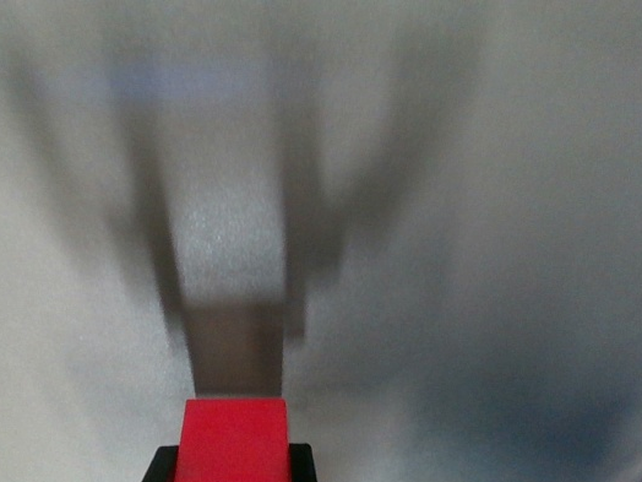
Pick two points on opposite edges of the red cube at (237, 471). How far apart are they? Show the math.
True span ≈ 3.5 cm
Edge pixels: (175, 471), (289, 471)
Span in pixels = 289 - 175 = 114 px
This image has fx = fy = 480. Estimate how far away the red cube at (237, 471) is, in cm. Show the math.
Distance from the camera = focal length · true span / span in pixels = 480 · 3.5 / 114 = 14.7 cm
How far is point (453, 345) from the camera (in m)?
0.19
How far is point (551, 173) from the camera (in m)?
0.15
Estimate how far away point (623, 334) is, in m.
0.19
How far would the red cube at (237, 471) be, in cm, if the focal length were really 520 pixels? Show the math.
Distance from the camera = focal length · true span / span in pixels = 520 · 3.5 / 114 = 16.0 cm
